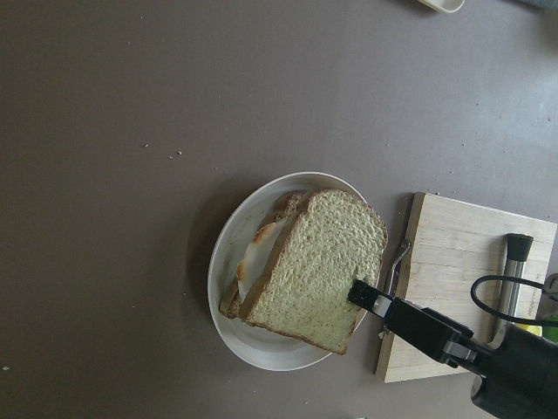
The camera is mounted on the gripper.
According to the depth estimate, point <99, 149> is 313 mm from the camera.
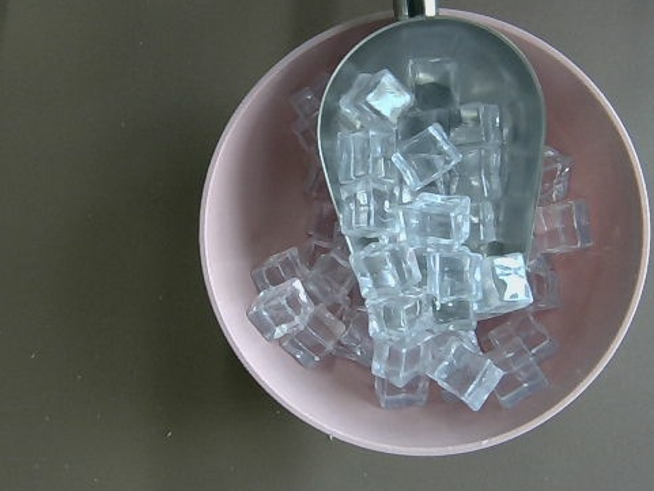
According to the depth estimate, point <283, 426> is 380 mm from the camera.
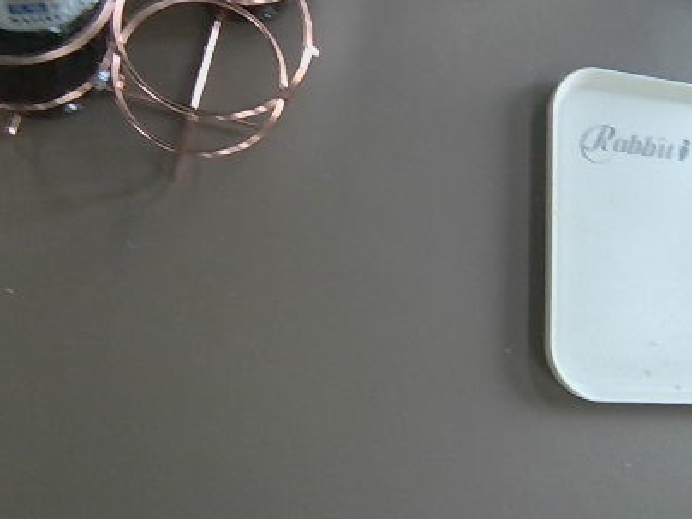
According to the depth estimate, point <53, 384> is 416 mm from the camera.
